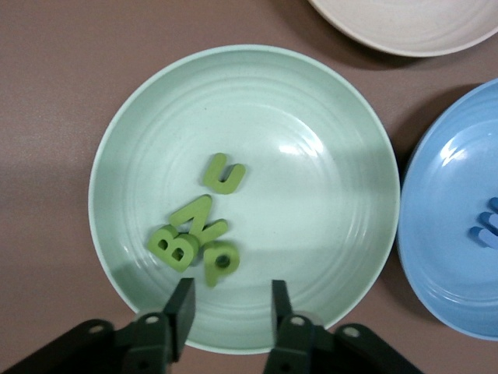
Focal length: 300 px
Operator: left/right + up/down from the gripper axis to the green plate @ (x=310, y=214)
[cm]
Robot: Right by 5.3cm, up by 4.0cm.
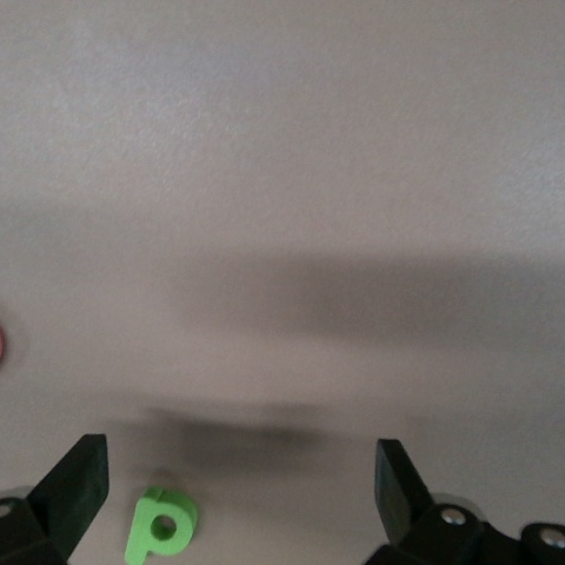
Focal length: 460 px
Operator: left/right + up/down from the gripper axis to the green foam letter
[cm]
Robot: Left by 3.4cm, down by 3.9cm.
